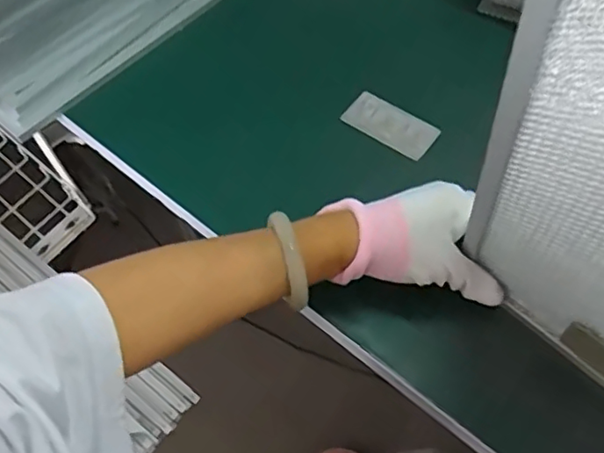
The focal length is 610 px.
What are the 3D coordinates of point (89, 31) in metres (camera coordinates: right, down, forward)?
(-0.183, -0.169, 0.537)

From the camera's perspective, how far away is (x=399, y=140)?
20.05 inches

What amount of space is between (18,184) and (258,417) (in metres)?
0.461

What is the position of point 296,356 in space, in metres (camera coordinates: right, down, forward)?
(-0.008, 0.196, 0.914)

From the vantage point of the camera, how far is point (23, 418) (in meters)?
0.271

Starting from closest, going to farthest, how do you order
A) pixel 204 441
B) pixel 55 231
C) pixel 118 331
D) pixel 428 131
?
pixel 118 331 < pixel 428 131 < pixel 55 231 < pixel 204 441

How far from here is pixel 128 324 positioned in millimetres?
335

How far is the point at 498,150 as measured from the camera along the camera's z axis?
11.75 inches

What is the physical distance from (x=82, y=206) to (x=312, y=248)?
398 mm

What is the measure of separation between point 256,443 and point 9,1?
67.6cm

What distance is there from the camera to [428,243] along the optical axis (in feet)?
1.307

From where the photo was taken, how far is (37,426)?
0.276 metres

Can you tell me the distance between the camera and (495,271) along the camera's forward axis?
1.344 ft

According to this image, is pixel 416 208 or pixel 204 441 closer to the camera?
pixel 416 208

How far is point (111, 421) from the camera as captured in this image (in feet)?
1.105

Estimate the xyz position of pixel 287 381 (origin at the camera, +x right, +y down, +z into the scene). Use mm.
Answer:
(-22, 234, 917)

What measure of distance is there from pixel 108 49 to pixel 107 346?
33.1 centimetres

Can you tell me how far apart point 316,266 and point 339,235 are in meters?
0.025

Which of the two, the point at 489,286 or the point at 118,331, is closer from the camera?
the point at 118,331

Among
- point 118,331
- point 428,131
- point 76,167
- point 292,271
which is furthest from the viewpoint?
point 76,167

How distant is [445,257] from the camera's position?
402mm

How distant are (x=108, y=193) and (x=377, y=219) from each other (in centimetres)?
94.6

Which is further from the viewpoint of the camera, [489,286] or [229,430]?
[229,430]
